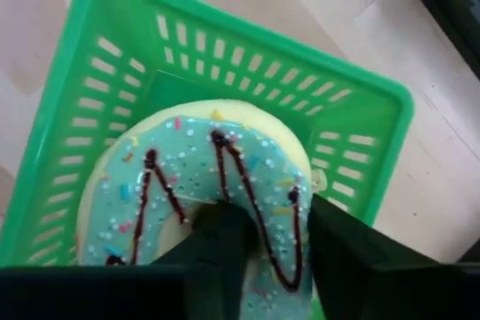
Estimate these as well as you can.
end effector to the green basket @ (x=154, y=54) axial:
33 millimeters
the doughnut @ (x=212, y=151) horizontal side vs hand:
left
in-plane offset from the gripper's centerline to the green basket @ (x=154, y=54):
52 millimeters left; 54 millimeters up
